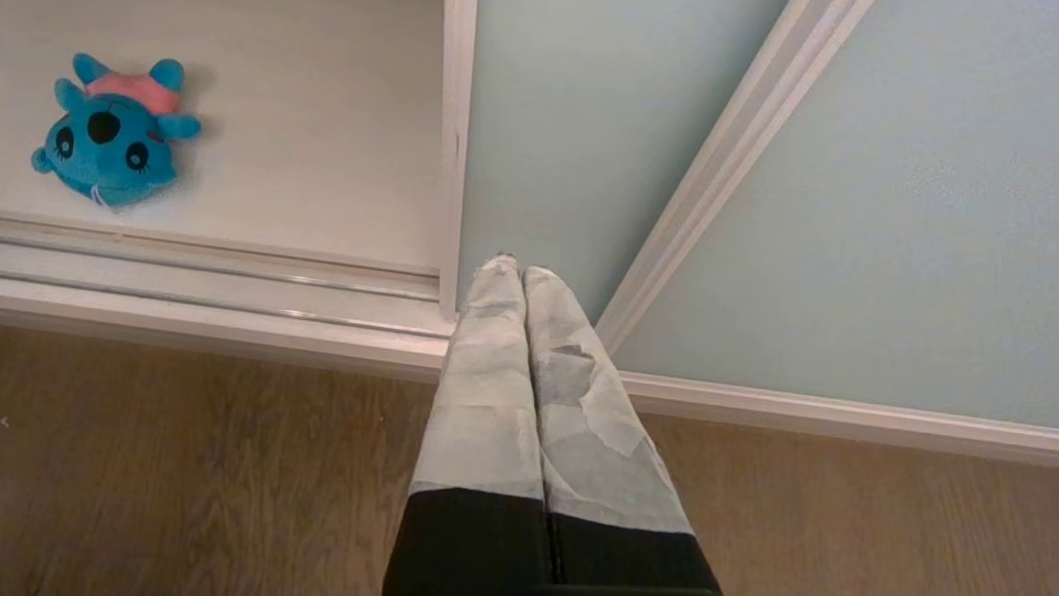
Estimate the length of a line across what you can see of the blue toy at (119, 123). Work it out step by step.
Actual span ≈ 13.9 cm
Opposite edges: (55, 90), (171, 150)
Span in pixels = √((171 - 55)² + (150 - 90)²) = 131 px
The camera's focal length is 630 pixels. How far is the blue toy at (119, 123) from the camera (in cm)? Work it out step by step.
Depth = focal length · actual span / span in pixels = 630 · 13.9 / 131 = 66.8 cm
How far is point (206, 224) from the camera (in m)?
0.68
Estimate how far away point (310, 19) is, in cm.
79.5
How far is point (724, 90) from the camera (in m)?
0.34
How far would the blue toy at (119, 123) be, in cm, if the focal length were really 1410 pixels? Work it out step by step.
Depth = focal length · actual span / span in pixels = 1410 · 13.9 / 131 = 149.6 cm
